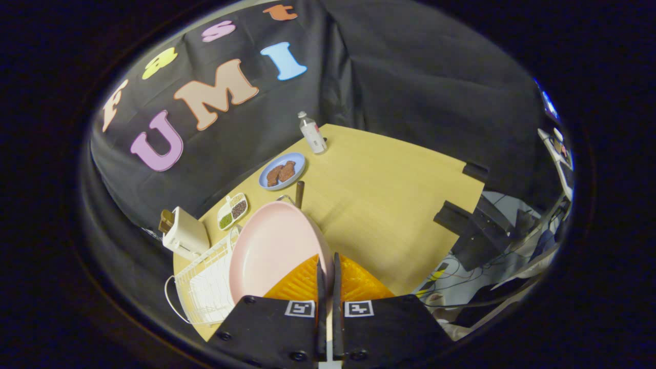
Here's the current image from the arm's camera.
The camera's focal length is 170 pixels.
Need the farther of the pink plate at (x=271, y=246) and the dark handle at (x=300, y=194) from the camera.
dark handle
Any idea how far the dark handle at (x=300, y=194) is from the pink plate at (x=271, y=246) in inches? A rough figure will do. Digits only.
4
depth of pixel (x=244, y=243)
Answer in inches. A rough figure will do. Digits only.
9
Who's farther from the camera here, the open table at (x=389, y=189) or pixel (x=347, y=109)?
pixel (x=347, y=109)
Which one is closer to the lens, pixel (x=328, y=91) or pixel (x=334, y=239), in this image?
pixel (x=334, y=239)
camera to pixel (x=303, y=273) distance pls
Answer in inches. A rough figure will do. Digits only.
4
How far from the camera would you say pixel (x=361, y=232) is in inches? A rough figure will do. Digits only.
13
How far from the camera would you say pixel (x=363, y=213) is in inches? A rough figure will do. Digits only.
15
